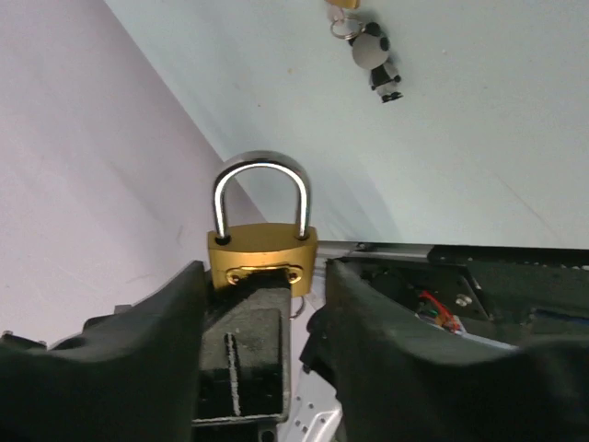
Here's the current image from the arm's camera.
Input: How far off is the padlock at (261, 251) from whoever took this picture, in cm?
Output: Approximately 13.1 cm.
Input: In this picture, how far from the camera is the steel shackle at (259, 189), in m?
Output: Approximately 0.603 m.
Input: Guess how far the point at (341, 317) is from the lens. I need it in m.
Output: Approximately 0.113 m.
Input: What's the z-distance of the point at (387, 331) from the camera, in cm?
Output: Approximately 8.3 cm.
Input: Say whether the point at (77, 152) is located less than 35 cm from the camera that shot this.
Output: No.
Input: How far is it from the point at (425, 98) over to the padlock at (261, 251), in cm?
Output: Approximately 22.5 cm.
